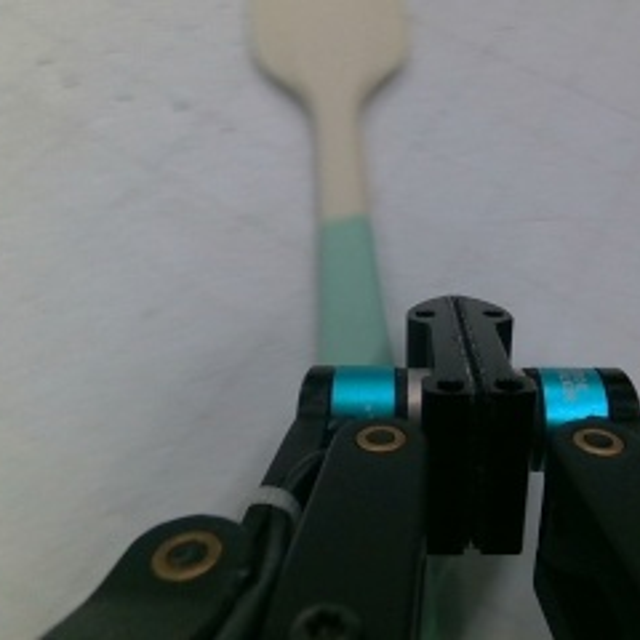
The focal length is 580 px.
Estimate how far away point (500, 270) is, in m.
0.127
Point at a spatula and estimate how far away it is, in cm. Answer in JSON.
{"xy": [332, 44], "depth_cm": 15.6}
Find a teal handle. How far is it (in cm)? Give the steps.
Position in the image: (353, 310)
Edges: (321, 289), (380, 289)
Size in pixels = 380 − 321 = 59 px
Real size ≈ 1.2 cm
Depth = focal length × real size / size in pixels = 580 × 1.2 / 59 = 11.8 cm
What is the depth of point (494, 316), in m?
0.097
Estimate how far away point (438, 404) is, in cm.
7.6
